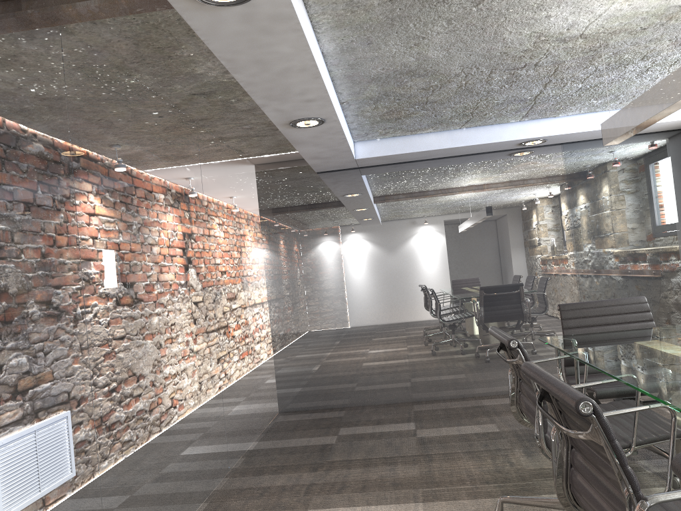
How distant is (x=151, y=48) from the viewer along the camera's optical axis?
248 centimetres

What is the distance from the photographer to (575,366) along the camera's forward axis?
9.57 feet

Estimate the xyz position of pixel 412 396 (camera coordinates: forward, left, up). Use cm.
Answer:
(495, -61, -119)

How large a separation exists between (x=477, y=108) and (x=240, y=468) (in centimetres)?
280

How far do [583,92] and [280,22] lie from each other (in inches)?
101

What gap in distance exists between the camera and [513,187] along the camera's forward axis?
491cm

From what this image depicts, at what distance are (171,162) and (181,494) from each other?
1.69 metres

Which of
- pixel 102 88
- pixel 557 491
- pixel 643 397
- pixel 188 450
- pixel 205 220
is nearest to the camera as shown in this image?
pixel 557 491

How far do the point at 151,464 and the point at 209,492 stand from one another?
30.0 inches

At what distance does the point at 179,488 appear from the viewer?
2818 mm

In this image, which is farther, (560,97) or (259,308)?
(259,308)

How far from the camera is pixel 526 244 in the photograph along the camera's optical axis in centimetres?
489

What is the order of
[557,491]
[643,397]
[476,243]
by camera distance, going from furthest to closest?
[476,243] → [643,397] → [557,491]

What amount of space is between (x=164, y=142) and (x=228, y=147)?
1261 mm

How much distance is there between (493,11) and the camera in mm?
2466

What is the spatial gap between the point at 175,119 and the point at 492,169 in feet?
8.98

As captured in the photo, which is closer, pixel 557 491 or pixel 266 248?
pixel 557 491

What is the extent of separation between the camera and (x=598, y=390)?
8.98ft

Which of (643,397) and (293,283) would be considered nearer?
(643,397)

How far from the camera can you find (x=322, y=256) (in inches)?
199

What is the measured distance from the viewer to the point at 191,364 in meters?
3.15

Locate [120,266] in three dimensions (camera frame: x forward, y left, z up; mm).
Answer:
(2457, 918, -46)

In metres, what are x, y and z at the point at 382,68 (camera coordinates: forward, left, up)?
(3.03, -0.21, 0.96)
